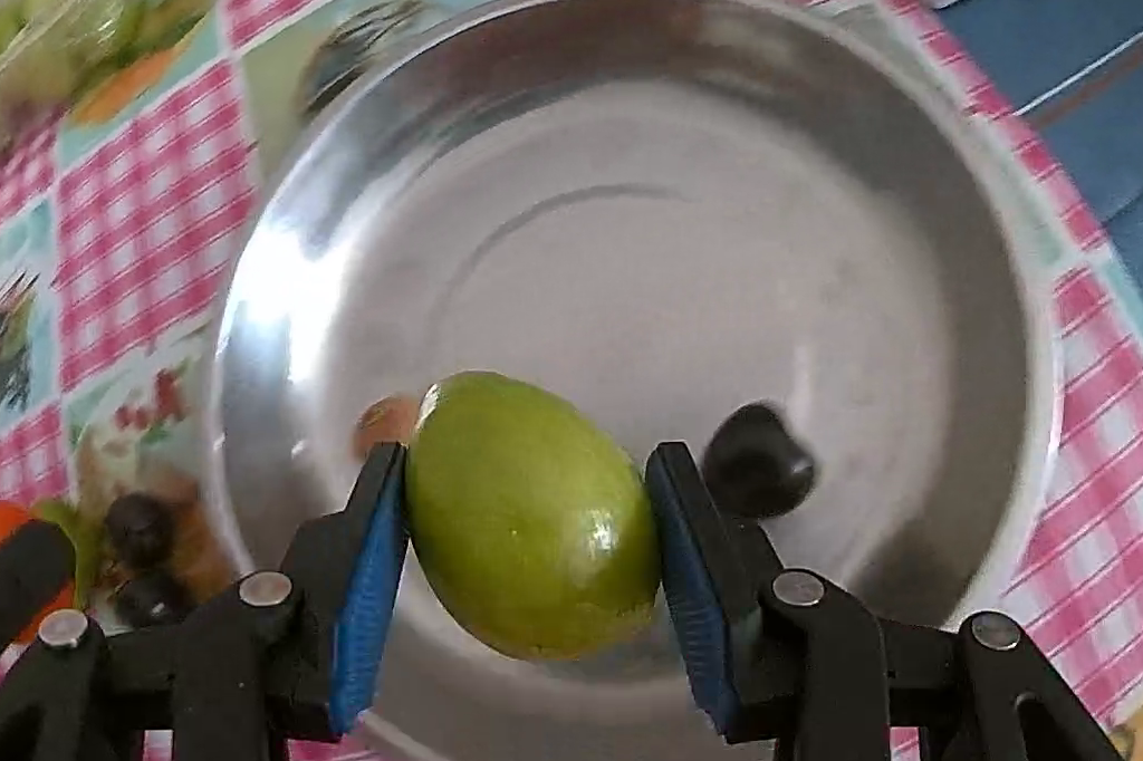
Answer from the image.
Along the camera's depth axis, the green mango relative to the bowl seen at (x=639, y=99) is closer.
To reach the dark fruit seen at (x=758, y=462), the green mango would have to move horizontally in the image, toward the right.
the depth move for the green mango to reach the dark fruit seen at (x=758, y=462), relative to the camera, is farther
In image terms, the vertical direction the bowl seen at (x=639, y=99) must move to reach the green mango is down.
